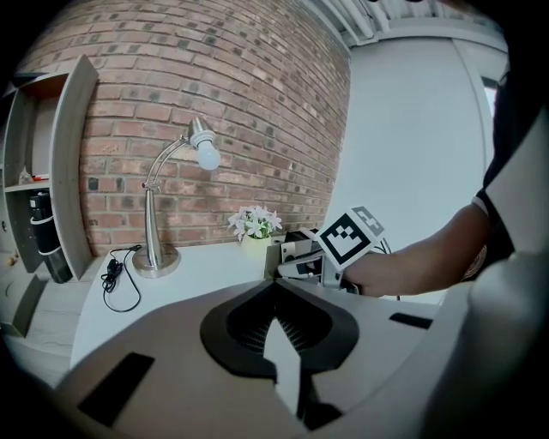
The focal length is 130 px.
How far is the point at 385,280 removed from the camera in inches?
5.48

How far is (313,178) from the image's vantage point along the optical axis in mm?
804

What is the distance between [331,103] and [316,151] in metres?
0.408

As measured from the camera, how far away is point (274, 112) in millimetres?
489

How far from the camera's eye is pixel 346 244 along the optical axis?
155 millimetres

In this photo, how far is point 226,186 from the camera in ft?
1.594

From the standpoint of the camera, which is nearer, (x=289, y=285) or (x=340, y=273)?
(x=289, y=285)

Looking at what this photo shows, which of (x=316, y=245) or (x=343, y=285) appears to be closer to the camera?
(x=343, y=285)

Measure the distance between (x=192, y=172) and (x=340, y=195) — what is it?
1.006m

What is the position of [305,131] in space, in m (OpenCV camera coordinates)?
(0.183, -0.479, 0.634)

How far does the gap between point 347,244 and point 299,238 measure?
0.429 m

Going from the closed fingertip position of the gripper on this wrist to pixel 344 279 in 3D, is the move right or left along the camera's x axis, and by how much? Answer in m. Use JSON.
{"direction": "right", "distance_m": 0.099}

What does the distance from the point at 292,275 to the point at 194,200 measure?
1.354ft

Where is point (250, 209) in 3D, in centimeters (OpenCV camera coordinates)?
(-7.8, -2.7, 45.0)

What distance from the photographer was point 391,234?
71.0 centimetres

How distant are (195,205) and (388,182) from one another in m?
1.140

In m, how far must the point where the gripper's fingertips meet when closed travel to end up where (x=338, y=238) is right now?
0.101

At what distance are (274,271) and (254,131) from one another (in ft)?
1.708

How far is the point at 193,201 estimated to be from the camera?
16.78 inches

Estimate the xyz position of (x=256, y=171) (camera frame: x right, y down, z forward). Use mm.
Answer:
(-74, -202, 543)

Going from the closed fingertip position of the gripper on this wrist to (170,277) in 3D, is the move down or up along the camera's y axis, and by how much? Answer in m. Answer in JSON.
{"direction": "down", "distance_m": 0.120}

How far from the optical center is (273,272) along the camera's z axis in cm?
28.7

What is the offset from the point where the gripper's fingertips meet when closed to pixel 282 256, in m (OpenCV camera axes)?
(0.013, 0.034, 0.169)

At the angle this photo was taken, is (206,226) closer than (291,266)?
No

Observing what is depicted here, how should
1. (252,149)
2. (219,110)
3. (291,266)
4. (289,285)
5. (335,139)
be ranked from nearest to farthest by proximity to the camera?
(289,285) → (291,266) → (219,110) → (252,149) → (335,139)

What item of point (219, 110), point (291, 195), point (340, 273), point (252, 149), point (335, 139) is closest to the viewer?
point (340, 273)

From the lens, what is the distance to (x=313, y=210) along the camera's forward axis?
0.919 metres
